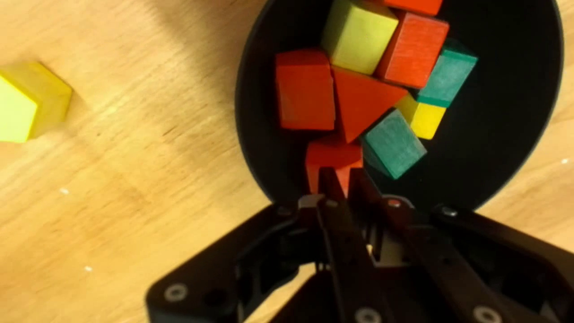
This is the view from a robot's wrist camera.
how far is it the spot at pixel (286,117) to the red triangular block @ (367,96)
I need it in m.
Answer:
~0.047 meters
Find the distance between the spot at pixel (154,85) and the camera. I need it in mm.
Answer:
~219 millimeters
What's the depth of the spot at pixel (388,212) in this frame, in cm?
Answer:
~12.1 centimeters
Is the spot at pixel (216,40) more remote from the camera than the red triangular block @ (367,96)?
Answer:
Yep
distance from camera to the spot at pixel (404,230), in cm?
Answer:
~10.2 centimeters
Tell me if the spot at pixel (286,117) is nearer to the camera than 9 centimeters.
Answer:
Nope
